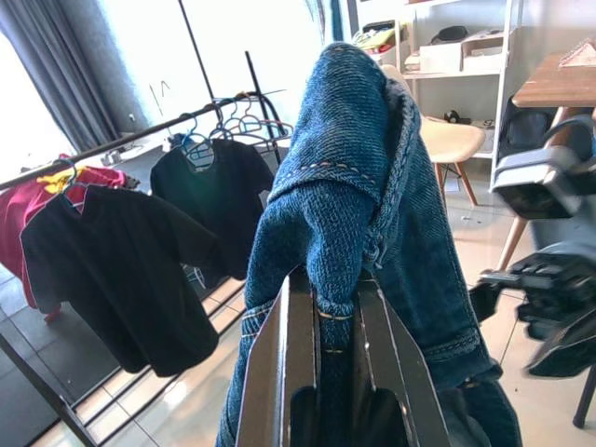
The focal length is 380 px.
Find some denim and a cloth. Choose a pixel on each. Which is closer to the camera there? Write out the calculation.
Denim: at (355, 199), depth ≈ 8.9 cm
Cloth: at (108, 260), depth ≈ 86.3 cm
Compare the depths: 8.9 < 86.3
Answer: denim
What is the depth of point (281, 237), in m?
0.101
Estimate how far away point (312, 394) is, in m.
0.066
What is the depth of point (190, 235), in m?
0.928
